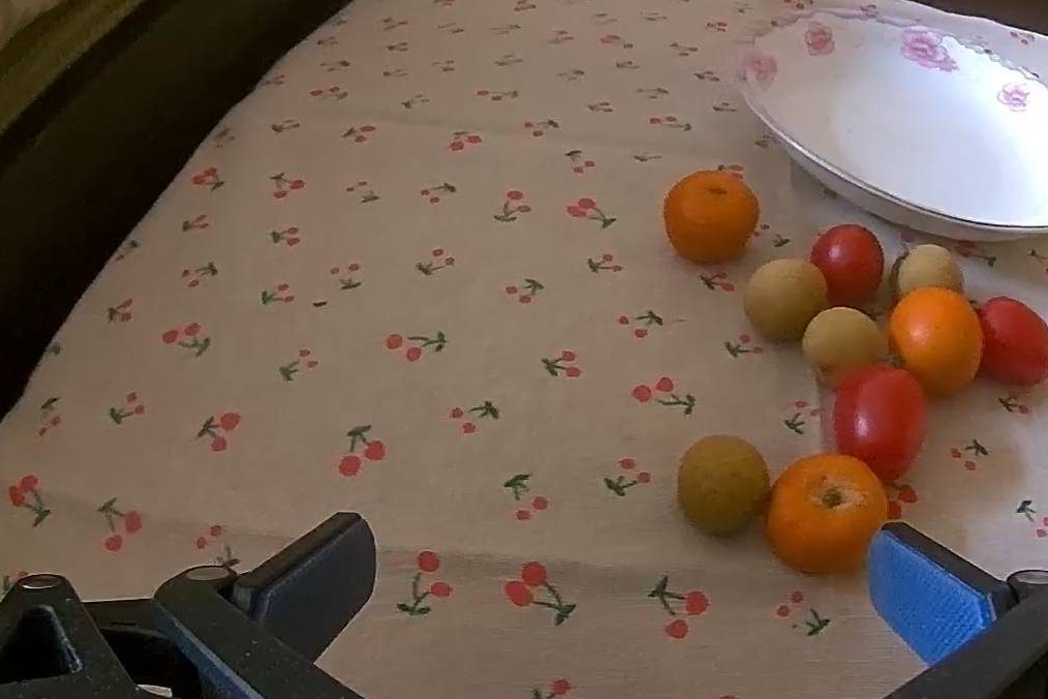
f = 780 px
For the small tan-brown round fruit at 723,484, the width is 1.0 inches.
Seen from the camera, the cherry-print cloth at 408,298 lies at a depth of 10.0 inches.
Comparing the plate at 907,120 and the pale tan fruit at 844,339, the smaller distance from the camera belongs to the pale tan fruit.
